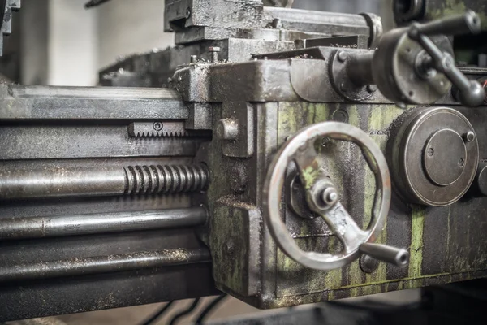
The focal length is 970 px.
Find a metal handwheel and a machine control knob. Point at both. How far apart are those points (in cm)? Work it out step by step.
Metal handwheel: at (329, 198), depth ≈ 129.0 cm
Machine control knob: at (433, 155), depth ≈ 140.4 cm
Difference across the image ≈ 17.0 cm
Depth difference = 140.4 - 129.0 = 11.4 cm
Straight-line distance = √(difference across the image² + depth difference²) = √(17.0² + 11.4²) = 20.5 cm
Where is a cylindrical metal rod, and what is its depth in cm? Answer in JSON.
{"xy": [386, 253], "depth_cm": 126.0}
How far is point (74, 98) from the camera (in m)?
1.380
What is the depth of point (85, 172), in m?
1.387
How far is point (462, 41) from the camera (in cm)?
201.4
